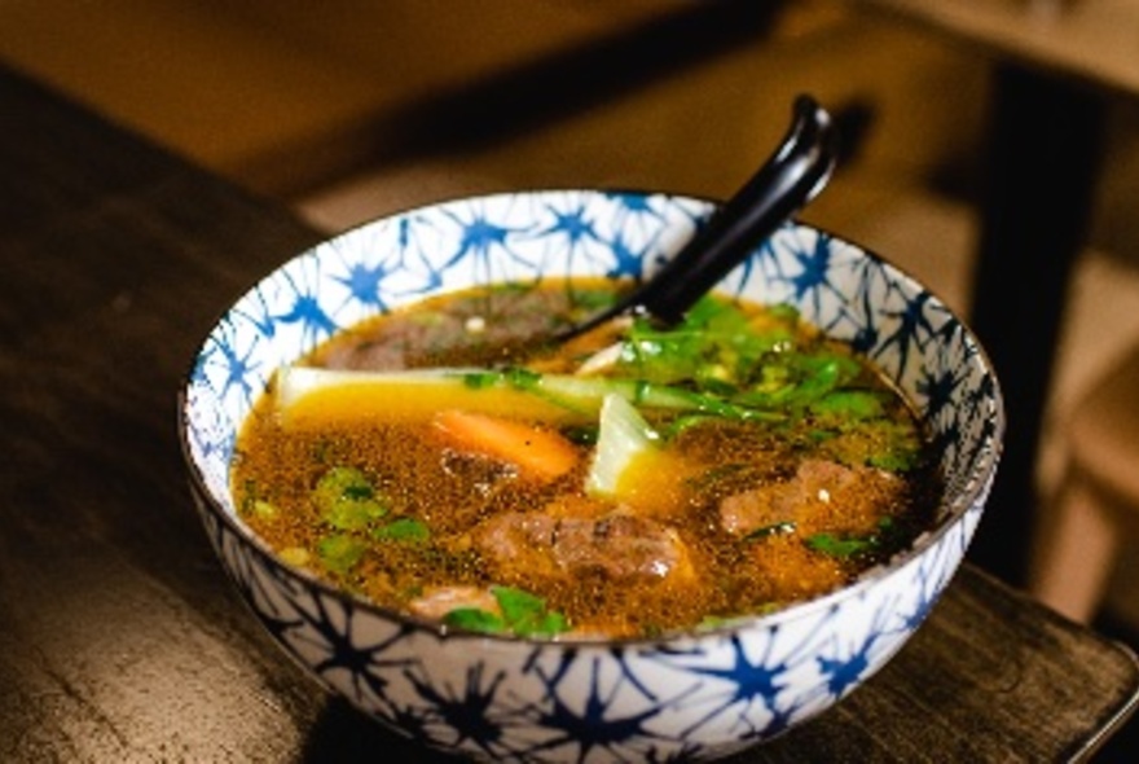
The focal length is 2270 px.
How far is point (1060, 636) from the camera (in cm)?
58.4
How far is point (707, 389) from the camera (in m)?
0.592
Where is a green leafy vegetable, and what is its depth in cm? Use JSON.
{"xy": [511, 615], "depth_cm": 50.6}
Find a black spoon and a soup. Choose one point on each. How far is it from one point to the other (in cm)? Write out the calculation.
Black spoon: pixel (735, 223), depth ≈ 61.2 cm
Soup: pixel (584, 466), depth ≈ 56.5 cm
Offset in the image plane ≈ 7.6 cm
Depth offset = 61.2 − 56.5 = 4.7 cm
Distance = √(offset in the image plane² + depth offset²) = √(7.6² + 4.7²) = 8.9 cm
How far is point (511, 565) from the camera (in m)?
0.525
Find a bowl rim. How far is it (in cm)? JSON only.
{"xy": [662, 640], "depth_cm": 46.3}
